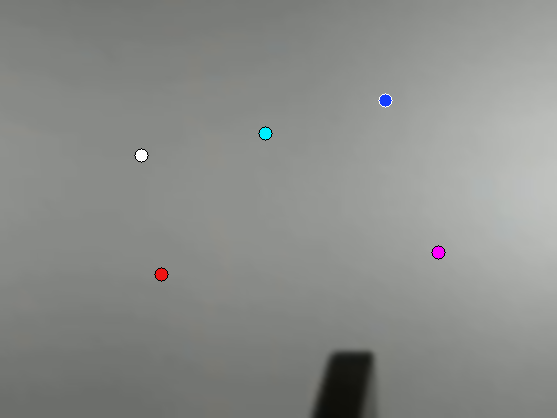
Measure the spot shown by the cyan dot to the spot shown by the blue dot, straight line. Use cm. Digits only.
7.0
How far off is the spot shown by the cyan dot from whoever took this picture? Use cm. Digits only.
55.4
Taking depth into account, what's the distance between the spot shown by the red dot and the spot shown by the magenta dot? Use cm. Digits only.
16.8
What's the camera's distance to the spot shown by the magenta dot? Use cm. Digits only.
57.0
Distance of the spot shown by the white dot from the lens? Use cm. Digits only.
56.8
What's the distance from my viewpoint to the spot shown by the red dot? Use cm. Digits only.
59.7
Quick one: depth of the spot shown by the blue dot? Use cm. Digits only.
53.8
